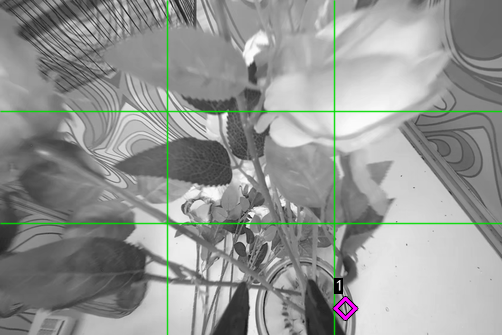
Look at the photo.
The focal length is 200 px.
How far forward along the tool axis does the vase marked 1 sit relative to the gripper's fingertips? 5.6 centimetres
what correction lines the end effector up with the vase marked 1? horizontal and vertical 7.2 centimetres right, 10.5 centimetres down
